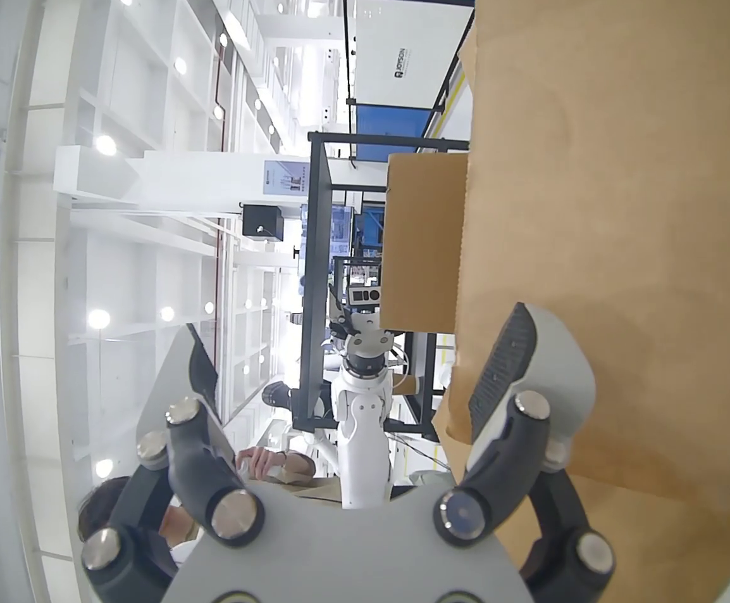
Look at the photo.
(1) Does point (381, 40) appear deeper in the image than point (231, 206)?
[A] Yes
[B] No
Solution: B
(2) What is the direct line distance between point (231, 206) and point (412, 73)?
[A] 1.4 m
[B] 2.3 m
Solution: B
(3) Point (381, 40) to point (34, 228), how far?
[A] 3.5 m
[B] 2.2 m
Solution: A
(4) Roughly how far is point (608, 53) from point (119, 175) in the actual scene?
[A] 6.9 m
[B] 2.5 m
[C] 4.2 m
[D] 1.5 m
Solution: C
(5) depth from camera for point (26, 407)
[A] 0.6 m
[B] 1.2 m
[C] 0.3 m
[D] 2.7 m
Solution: D
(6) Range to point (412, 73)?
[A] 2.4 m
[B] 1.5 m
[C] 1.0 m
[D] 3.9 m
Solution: A
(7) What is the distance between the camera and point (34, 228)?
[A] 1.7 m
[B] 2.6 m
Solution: B
